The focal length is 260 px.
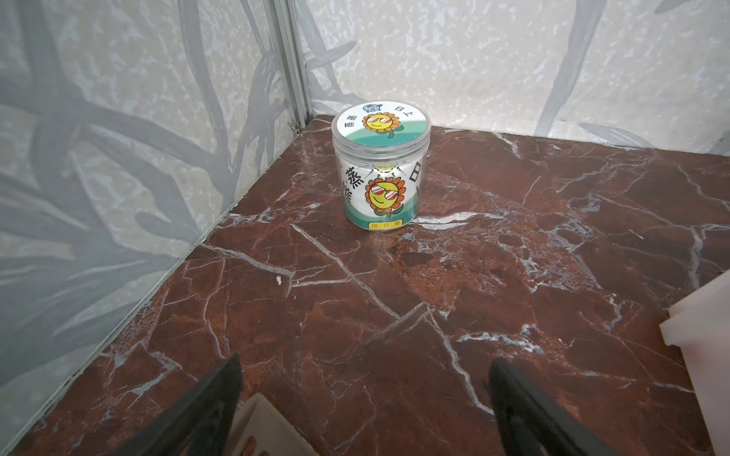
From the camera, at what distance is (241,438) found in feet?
0.466

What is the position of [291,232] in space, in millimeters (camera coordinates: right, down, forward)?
(-72, 6, 259)

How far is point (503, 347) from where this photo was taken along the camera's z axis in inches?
6.96

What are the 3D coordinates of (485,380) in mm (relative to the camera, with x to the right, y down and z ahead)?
(78, 93, 164)

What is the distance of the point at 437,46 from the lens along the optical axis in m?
0.357

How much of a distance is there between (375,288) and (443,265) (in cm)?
6.3

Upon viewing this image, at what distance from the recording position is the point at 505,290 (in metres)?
0.205

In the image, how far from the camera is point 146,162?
10.12 inches

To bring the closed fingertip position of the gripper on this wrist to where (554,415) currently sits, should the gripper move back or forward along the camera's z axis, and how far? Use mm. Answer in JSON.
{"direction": "back", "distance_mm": 28}

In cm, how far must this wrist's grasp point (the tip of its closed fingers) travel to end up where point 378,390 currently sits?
8.5

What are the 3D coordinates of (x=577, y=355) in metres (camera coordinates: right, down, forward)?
(0.143, 0.080, 0.171)

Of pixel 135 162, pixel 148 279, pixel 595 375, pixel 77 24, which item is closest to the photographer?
pixel 595 375

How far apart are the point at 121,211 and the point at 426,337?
29.6 cm

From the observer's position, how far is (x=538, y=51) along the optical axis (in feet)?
1.077

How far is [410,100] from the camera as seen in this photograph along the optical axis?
0.413m

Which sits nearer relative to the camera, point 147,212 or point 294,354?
point 294,354

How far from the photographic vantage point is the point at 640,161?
0.304 meters

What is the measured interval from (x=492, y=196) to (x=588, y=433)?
246mm

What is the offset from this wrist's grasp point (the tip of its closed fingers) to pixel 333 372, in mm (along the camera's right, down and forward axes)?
(-20, 41, 78)

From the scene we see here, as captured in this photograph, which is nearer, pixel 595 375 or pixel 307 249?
pixel 595 375

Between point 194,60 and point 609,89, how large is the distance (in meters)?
0.506

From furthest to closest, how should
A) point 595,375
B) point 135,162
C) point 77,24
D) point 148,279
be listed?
point 148,279 → point 135,162 → point 77,24 → point 595,375

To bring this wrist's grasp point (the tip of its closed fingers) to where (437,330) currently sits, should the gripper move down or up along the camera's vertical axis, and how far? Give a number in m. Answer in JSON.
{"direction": "down", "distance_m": 0.020}

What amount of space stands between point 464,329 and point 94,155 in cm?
33.1

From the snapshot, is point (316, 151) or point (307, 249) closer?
point (307, 249)

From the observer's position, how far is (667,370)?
0.163 meters

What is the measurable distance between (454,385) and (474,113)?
365mm
